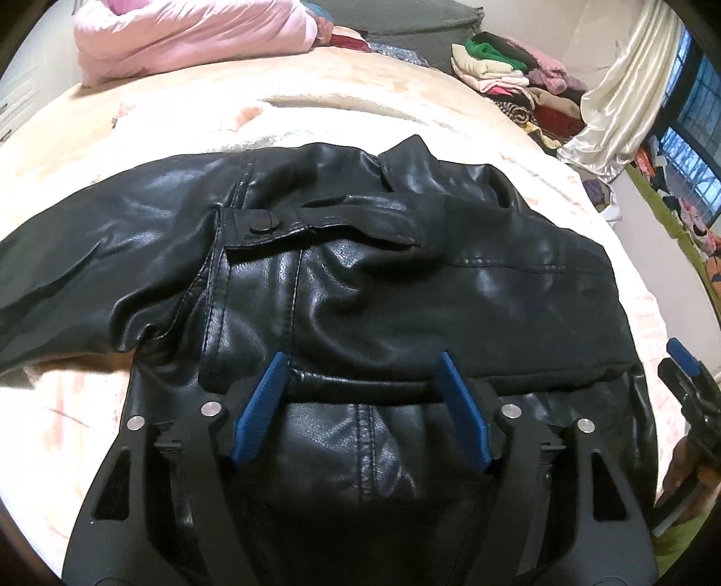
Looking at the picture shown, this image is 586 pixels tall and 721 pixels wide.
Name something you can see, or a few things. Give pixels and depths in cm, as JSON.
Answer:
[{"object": "black leather jacket", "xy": [360, 279], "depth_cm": 13.7}]

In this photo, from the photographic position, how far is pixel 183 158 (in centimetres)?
17.3

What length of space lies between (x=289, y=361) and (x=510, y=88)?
1.708 meters

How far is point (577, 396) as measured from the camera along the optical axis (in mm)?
160

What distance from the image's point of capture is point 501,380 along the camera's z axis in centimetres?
14.5

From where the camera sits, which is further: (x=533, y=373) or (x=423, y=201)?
(x=423, y=201)

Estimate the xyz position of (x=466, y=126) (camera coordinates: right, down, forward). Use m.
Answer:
(0.222, -0.336, 0.481)

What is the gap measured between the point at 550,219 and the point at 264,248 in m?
0.404

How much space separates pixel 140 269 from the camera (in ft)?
0.349

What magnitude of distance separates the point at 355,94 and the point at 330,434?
0.449 metres

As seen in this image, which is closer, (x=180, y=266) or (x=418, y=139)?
(x=180, y=266)

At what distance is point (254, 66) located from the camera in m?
0.507

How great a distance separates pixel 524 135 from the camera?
28.90 inches

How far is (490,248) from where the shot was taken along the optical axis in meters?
0.194

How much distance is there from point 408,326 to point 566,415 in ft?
0.477

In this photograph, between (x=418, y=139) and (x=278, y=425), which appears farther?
(x=418, y=139)

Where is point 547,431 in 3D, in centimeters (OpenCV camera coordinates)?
(5.6, 4.3, 6.0)

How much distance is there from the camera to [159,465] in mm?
50
